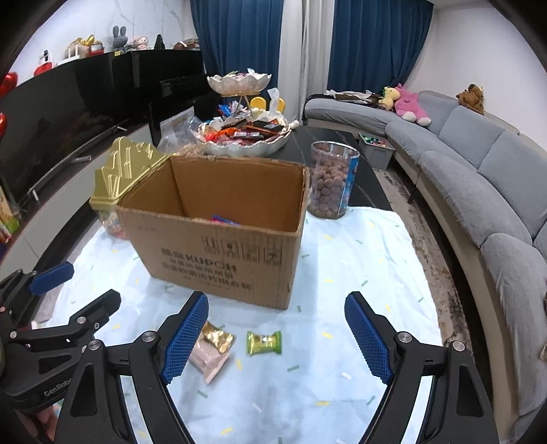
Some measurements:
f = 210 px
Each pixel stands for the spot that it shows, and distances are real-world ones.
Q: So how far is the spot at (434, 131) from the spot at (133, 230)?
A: Just about 237.4 cm.
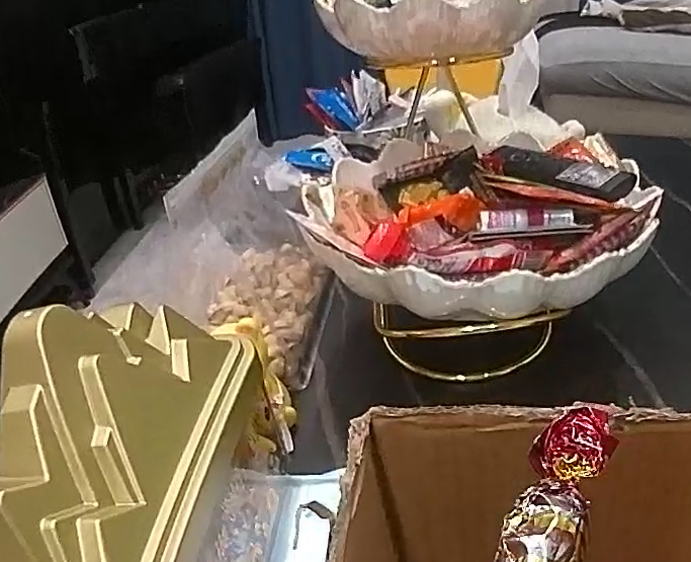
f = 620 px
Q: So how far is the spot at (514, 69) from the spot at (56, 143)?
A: Just about 130.2 cm.
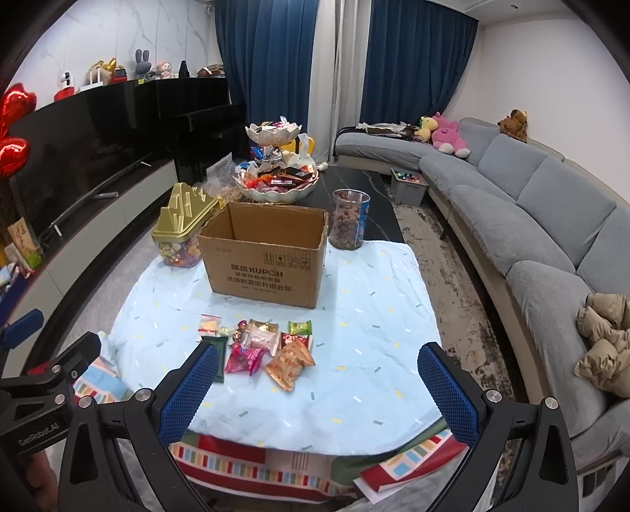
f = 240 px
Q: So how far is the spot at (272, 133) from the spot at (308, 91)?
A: Just about 208.0 cm.
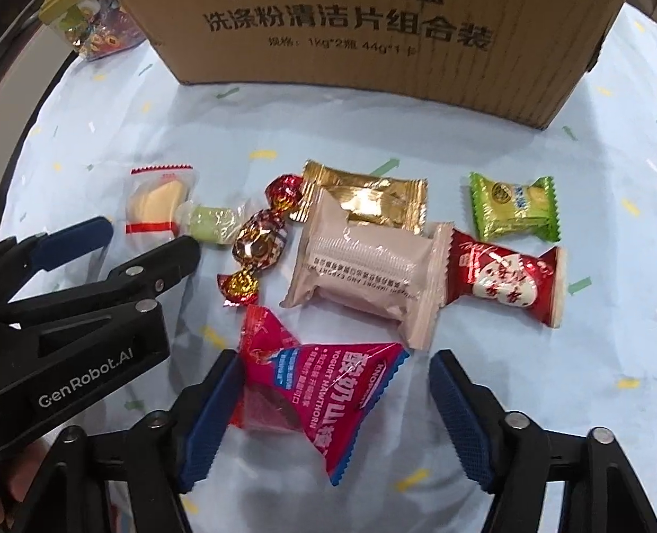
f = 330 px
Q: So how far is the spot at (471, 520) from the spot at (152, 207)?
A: Just about 22.5 cm.
